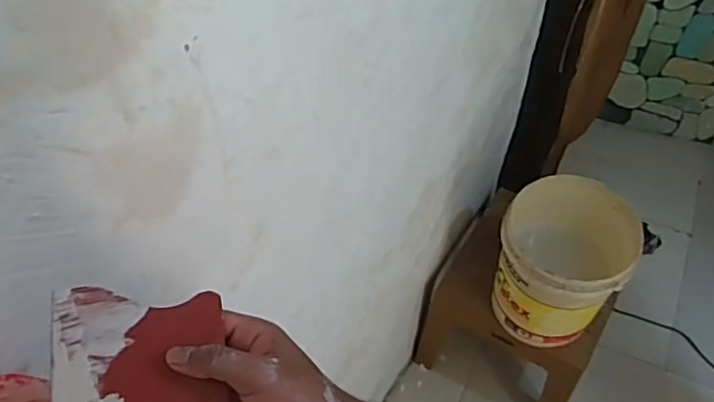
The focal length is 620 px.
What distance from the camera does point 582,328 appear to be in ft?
5.295

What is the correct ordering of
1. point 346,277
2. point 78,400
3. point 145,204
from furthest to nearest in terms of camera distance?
point 346,277
point 145,204
point 78,400

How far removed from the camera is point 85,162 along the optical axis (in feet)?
1.554

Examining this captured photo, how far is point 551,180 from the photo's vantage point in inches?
60.78

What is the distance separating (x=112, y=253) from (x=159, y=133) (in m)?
0.117

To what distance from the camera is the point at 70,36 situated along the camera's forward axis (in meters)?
0.420

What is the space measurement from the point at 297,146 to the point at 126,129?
0.277 metres

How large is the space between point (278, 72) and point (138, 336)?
1.114 feet

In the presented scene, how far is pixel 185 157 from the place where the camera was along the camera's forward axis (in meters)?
0.574

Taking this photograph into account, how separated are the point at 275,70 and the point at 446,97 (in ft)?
1.954

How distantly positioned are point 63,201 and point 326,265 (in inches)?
23.08

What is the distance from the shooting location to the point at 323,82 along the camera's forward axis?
0.748 meters

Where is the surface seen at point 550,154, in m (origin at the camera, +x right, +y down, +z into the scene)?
(0.579, -0.137, 1.849)

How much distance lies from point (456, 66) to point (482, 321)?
3.437ft

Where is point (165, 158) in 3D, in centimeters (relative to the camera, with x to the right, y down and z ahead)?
(-16.7, -3.6, 55.3)

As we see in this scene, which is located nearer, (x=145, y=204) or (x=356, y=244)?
(x=145, y=204)

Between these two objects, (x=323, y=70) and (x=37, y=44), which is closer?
(x=37, y=44)

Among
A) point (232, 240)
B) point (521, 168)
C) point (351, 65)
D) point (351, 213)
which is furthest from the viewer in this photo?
point (521, 168)

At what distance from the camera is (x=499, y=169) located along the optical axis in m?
1.941

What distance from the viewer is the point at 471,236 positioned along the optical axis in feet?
6.268

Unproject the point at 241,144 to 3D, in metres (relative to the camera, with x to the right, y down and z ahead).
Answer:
(-0.118, -0.057, 0.647)

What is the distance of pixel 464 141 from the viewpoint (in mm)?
1443
